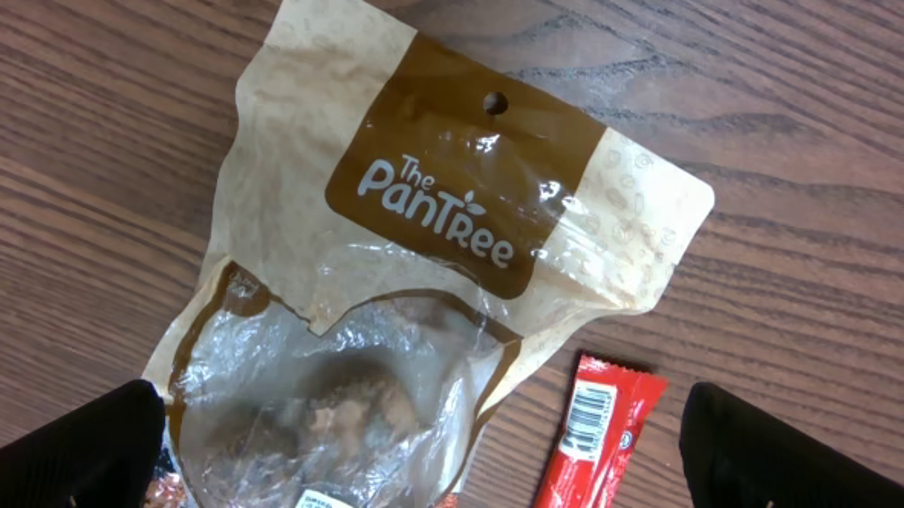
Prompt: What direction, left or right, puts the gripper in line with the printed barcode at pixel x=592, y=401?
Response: right

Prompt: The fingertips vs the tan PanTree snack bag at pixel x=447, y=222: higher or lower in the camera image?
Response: lower

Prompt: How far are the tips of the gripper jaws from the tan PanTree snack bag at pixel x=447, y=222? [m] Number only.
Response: 0.070

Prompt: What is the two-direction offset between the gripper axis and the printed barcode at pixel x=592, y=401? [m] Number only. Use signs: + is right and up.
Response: (0.068, -0.069)

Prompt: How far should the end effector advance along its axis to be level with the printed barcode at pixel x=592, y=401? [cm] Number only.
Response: 7.1

